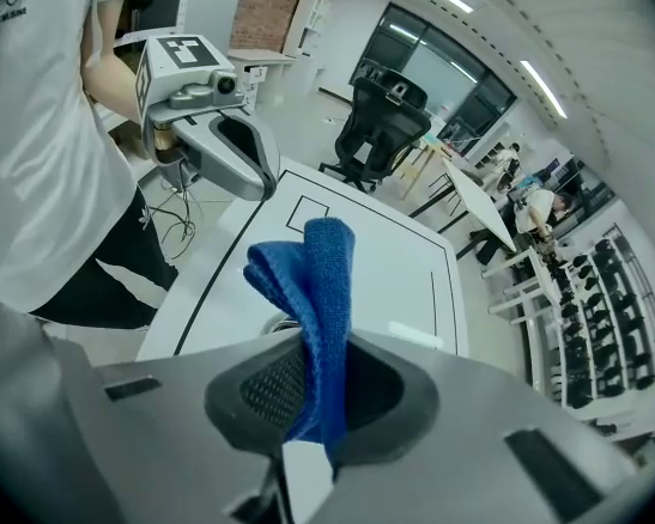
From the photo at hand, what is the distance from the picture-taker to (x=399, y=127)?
0.84 m

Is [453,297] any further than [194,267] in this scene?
Yes

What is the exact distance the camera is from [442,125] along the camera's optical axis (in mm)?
2895

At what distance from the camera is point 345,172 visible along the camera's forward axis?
1.40m

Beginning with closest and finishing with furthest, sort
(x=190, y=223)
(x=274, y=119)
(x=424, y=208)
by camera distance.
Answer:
(x=190, y=223), (x=424, y=208), (x=274, y=119)

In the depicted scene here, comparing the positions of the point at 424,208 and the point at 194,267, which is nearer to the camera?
the point at 194,267

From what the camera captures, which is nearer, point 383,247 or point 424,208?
point 383,247

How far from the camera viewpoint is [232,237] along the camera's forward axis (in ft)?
0.91

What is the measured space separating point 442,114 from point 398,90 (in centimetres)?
394.2

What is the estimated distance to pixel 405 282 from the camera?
14.60 inches

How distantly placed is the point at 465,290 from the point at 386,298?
6.654 ft

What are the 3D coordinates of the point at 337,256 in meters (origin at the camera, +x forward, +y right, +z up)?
(0.086, 0.005, 0.003)

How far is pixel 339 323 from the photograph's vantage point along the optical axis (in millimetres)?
84

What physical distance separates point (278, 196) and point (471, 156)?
509.7cm

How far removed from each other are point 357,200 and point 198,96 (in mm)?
381

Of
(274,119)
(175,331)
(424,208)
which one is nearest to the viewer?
(175,331)

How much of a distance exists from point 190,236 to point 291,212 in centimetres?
104.0

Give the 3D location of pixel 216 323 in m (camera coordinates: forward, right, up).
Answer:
(0.222, -0.152, -0.087)

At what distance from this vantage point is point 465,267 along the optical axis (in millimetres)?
1907

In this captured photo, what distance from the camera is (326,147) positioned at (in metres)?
1.92

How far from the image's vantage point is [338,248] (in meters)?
0.09

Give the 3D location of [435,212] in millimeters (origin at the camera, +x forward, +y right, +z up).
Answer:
(2175, 1480, 656)

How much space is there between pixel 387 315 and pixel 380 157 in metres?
1.16
